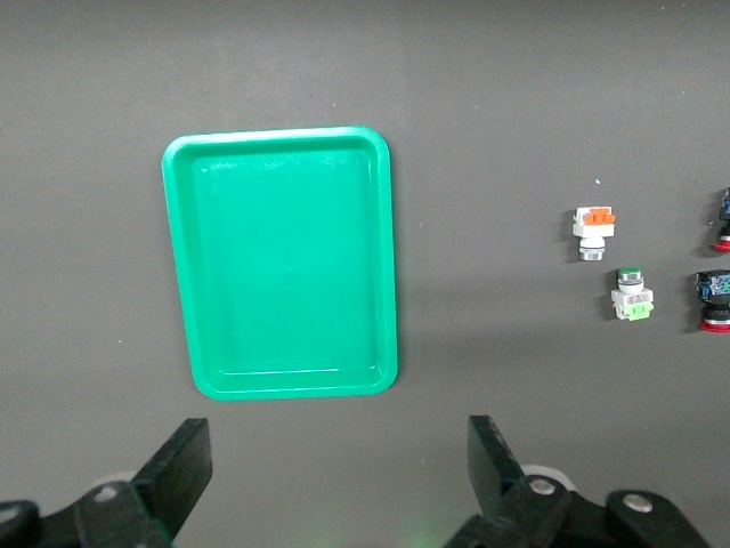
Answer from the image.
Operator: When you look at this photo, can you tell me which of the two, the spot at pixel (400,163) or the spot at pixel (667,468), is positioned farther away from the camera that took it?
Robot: The spot at pixel (667,468).
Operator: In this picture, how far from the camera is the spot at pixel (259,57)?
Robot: 50.9 centimeters.
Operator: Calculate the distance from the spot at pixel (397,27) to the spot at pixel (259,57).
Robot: 16.2 centimeters.
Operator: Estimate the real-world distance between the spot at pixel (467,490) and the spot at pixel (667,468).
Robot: 28.9 centimeters.
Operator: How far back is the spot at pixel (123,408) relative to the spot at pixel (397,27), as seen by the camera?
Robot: 10.6 centimeters.
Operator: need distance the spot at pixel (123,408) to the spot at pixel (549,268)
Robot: 60.3 centimeters.
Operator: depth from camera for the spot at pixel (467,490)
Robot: 63.6 centimeters.
